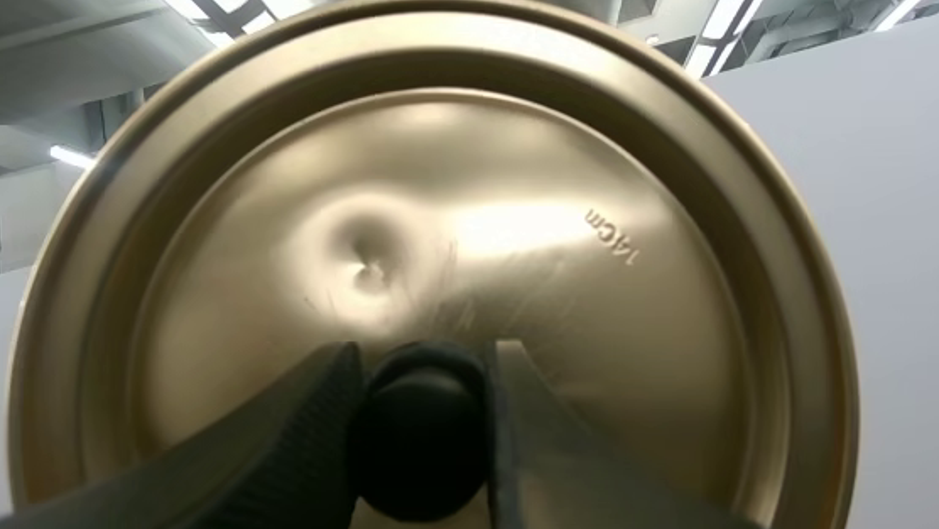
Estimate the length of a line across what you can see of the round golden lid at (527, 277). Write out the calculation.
Real size ≈ 17.3 cm
Opposite edges: (57, 227), (843, 312)
Apparent size = sqrt((843 - 57)^2 + (312 - 227)^2) = 791 px
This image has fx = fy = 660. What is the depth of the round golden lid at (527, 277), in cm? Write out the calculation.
Depth = focal length * real size / apparent size = 660 * 17.3 / 791 = 14.4 cm
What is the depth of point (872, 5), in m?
4.456
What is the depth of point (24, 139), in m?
3.579
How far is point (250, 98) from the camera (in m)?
0.149
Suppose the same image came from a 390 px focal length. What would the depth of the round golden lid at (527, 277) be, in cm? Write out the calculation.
Depth = focal length * real size / apparent size = 390 * 17.3 / 791 = 8.5 cm
